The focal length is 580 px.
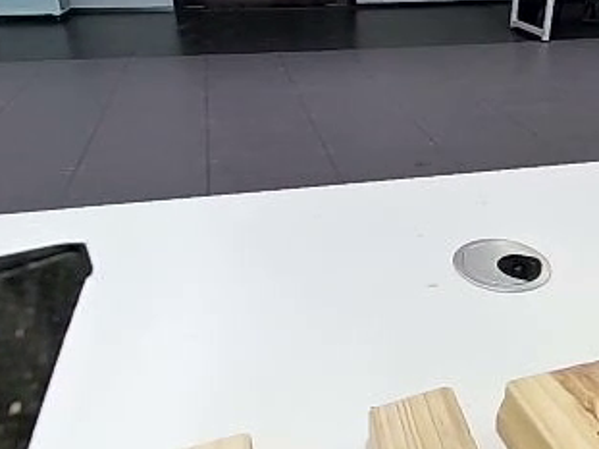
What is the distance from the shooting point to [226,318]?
0.34m

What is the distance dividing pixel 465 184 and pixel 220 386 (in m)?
0.29

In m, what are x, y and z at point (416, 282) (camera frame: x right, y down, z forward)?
(0.074, 0.036, 0.359)

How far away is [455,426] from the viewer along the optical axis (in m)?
0.22

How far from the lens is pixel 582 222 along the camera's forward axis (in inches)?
16.26

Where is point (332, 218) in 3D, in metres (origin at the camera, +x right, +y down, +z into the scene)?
(0.025, -0.004, 0.443)

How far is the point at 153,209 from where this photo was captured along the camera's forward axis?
0.47m

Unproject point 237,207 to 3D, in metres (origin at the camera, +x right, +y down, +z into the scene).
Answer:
(-0.046, -0.013, 0.468)

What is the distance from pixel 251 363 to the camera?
1.003 ft

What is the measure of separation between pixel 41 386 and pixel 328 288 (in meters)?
0.28

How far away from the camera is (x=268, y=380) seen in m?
0.29

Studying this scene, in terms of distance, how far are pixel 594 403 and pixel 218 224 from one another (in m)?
0.30

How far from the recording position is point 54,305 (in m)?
0.09

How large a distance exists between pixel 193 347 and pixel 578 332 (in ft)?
0.69

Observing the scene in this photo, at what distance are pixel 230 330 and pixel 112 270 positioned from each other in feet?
0.34

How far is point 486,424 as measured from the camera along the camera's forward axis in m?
0.25

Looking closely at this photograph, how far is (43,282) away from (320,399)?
8.00 inches

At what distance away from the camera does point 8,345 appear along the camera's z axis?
83 millimetres
